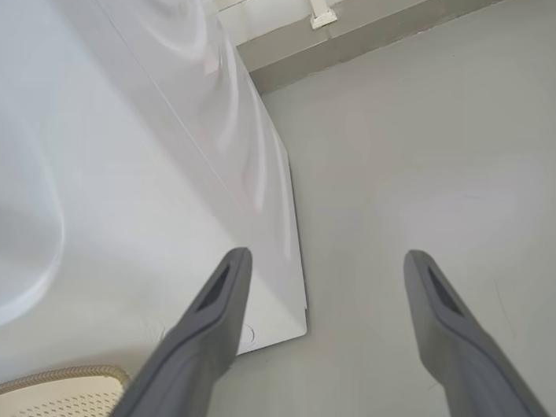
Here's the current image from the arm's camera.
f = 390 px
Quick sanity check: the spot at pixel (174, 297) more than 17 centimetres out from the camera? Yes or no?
Yes.

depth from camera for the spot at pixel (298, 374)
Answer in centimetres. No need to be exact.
I'd say 45 centimetres.

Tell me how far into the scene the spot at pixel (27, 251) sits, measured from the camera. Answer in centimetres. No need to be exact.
About 36 centimetres from the camera.

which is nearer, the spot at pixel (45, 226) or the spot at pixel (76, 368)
The closer one is the spot at pixel (45, 226).

